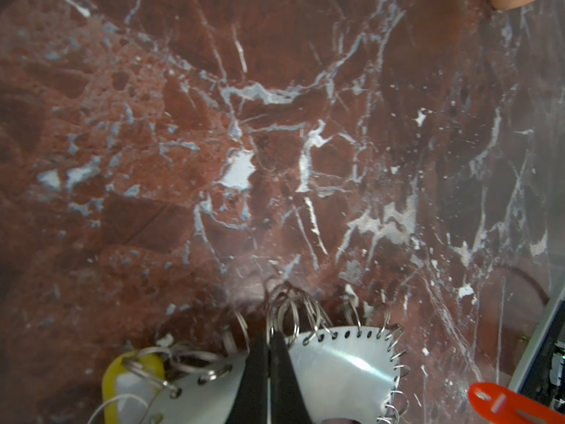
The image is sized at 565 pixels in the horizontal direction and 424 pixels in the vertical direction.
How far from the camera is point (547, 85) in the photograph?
0.335 m

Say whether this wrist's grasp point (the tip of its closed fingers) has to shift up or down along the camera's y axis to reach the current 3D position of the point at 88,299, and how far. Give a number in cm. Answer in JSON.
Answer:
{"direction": "up", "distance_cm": 2.0}

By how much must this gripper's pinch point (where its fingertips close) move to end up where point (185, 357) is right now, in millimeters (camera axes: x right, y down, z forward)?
(-37, 9, 9)

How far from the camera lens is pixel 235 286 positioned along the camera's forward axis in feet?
0.380

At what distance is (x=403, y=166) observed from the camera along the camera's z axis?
0.182 metres

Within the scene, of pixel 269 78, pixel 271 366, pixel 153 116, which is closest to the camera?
pixel 271 366

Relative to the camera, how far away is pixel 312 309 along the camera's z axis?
0.446 feet

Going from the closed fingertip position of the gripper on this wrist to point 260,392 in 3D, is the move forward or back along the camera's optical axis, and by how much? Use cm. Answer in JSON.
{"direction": "back", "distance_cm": 2.9}

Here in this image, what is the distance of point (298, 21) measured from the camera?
0.132m

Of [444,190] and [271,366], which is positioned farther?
[444,190]

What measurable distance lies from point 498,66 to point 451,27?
92mm

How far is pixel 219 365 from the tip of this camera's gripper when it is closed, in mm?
28

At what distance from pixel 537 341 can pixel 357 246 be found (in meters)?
0.343

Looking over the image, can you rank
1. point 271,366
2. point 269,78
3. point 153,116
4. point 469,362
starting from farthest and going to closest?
point 469,362
point 269,78
point 153,116
point 271,366

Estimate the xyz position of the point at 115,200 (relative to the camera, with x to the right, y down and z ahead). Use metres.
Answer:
(-0.066, -0.004, 0.090)

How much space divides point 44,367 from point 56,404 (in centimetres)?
1.4

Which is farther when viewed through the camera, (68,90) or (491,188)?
(491,188)

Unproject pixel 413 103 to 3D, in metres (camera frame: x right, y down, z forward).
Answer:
(0.099, -0.077, 0.187)

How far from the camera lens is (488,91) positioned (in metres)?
0.249

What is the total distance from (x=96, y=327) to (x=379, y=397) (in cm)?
16.6

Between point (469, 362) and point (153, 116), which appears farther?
point (469, 362)

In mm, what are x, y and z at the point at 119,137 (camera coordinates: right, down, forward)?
(-65, -27, 90)

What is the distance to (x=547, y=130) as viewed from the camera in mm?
338

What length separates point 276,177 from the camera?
0.416 feet

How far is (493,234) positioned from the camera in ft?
0.857

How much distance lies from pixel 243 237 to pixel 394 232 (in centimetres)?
11.7

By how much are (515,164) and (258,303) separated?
337mm
